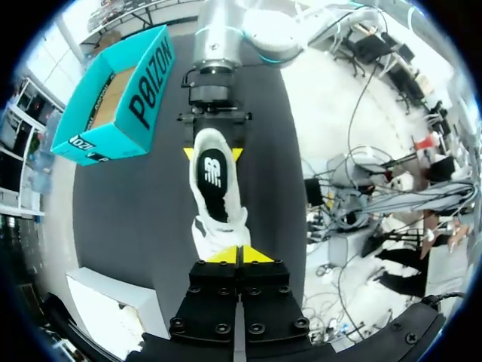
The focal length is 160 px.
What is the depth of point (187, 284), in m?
0.299
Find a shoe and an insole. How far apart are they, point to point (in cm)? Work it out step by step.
Shoe: at (213, 182), depth ≈ 30.5 cm
Insole: at (212, 164), depth ≈ 30.9 cm
Gap in the image plane ≈ 3.7 cm
Depth gap = 30.9 − 30.5 = 0.4 cm
Straight-line distance = √(gap in the image plane² + depth gap²) = √(3.7² + 0.4²) = 3.7 cm
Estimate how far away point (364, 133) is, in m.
1.374
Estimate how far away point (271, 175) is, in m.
0.359
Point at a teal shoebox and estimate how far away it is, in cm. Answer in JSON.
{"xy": [129, 94], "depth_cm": 21.8}
